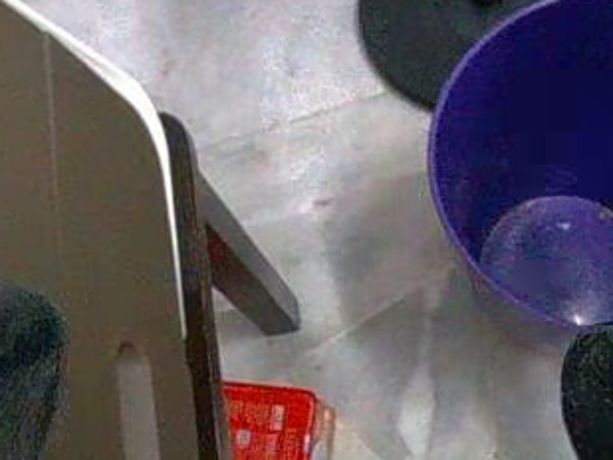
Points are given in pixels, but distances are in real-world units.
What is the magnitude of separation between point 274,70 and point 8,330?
87.1 cm

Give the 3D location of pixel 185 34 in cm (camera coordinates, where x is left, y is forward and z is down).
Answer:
(14.5, 96.9, -23.1)

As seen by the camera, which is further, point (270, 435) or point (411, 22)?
point (411, 22)

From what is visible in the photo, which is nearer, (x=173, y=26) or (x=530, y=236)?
(x=530, y=236)

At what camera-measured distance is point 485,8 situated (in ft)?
2.911

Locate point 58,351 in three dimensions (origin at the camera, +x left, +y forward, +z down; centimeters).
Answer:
(3.1, 9.8, 1.5)

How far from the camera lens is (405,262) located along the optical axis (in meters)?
0.824

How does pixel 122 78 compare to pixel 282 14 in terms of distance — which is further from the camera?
pixel 282 14

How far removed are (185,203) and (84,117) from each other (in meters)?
0.134

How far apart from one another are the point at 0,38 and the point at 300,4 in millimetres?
716

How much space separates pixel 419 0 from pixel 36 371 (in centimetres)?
87.2

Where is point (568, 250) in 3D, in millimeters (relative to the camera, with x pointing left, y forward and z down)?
(-249, 783, 21)

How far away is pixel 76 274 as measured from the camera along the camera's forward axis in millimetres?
275

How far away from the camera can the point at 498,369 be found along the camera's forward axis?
30.21 inches

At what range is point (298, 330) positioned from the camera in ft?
2.703

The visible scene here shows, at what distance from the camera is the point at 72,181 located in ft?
0.948

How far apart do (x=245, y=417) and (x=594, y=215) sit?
0.386 meters

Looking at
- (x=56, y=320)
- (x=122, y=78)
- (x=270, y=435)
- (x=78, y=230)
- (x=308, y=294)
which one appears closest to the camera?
(x=56, y=320)

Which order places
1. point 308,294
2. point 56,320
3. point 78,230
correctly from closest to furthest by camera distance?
point 56,320 → point 78,230 → point 308,294

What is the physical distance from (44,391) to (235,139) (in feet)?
2.714

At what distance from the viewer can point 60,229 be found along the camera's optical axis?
274 millimetres

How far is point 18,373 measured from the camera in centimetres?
8.1

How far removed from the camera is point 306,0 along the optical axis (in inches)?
37.57
